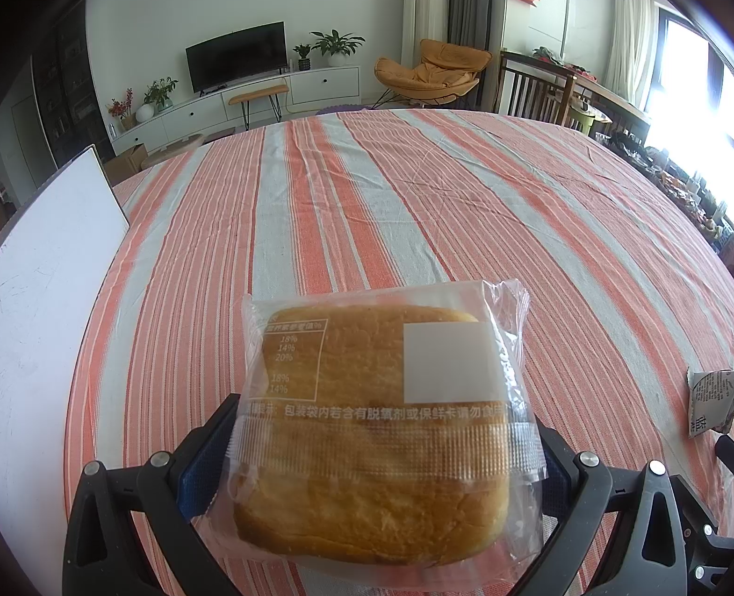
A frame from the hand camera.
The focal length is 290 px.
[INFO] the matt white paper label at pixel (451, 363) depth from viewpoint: 73 millimetres
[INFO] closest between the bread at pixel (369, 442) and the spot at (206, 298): the bread at pixel (369, 442)
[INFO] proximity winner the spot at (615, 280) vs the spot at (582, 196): the spot at (615, 280)
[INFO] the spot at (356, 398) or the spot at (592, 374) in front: the spot at (356, 398)
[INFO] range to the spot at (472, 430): 60 millimetres
